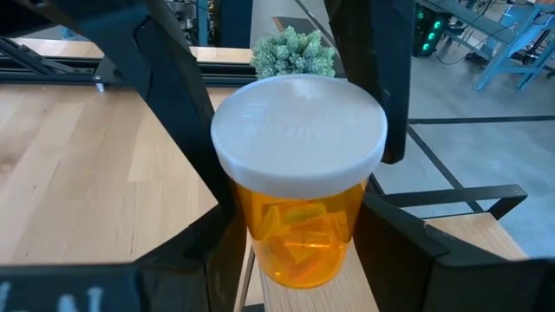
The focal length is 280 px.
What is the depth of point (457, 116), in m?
2.296
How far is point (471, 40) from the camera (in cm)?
303.8
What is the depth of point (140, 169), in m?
0.397
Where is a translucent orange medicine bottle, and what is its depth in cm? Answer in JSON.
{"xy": [299, 126], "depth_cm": 8.1}
